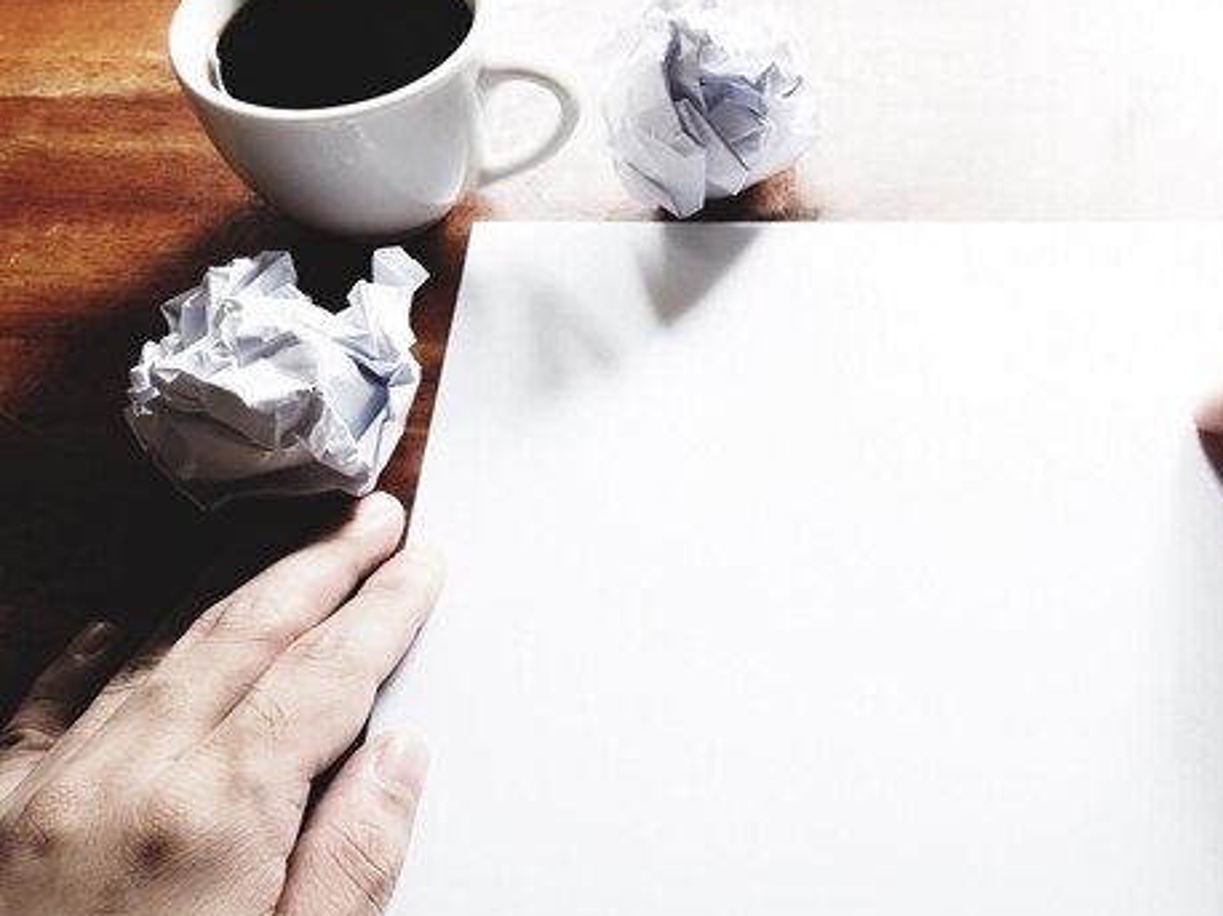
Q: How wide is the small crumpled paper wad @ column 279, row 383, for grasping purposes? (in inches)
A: 2.9 in
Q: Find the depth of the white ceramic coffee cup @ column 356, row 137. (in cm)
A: 47.2 cm
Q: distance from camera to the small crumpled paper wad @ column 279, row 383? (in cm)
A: 44.8 cm
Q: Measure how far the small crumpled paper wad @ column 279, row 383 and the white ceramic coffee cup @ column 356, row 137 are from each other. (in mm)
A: 70 mm
